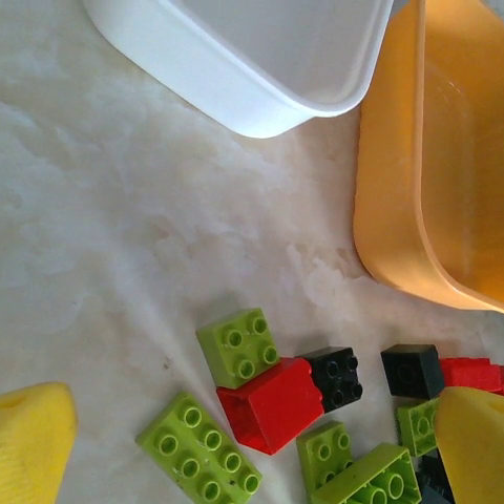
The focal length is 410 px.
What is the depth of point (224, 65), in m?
0.187
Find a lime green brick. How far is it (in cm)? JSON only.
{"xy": [183, 440], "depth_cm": 19.2}
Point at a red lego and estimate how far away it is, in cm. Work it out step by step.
Position in the image: (278, 403)
Edges: (231, 427), (317, 388)
Apparent size = √((317 - 231)² + (427 - 388)²) = 94 px
True size ≈ 4.9 cm
Distance from the camera = focal length × true size / apparent size = 410 × 4.9 / 94 = 21.4 cm
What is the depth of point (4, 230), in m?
0.176
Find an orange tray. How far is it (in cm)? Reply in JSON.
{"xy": [454, 219], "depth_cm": 36.2}
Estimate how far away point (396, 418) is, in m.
0.288
